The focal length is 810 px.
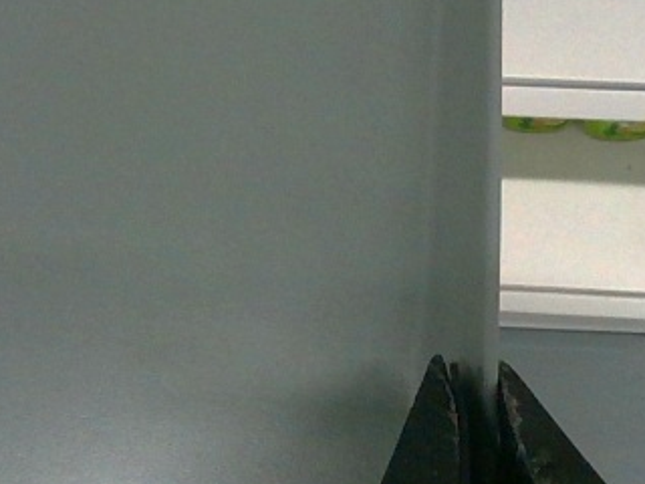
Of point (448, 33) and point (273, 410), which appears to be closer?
point (273, 410)

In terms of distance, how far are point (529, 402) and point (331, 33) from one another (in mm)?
72

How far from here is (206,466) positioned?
0.105 m

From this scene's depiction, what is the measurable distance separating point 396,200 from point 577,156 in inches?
33.45

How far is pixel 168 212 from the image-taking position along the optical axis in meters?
0.120

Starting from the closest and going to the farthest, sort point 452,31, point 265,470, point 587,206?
1. point 265,470
2. point 452,31
3. point 587,206

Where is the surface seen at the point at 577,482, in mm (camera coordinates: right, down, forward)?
(24, 23, 76)

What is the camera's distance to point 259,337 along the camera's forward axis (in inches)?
4.39

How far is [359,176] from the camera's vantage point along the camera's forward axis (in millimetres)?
121

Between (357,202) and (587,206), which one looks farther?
(587,206)

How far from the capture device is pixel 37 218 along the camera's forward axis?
0.121m

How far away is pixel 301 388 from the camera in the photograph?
10.8 cm

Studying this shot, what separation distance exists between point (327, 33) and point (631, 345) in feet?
3.045

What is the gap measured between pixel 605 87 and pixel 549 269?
10.23 inches

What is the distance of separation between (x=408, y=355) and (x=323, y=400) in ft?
0.042

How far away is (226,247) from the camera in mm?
118

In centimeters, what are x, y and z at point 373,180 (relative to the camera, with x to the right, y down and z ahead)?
(0.8, -0.9, 12.1)

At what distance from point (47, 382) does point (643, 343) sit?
0.960 metres

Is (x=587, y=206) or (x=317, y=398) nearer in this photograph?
(x=317, y=398)

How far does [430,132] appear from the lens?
0.404ft

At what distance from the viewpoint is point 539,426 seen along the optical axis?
83 millimetres

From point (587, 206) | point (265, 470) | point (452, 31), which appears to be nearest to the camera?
point (265, 470)

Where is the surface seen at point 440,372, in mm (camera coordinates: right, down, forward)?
(13, 14, 88)
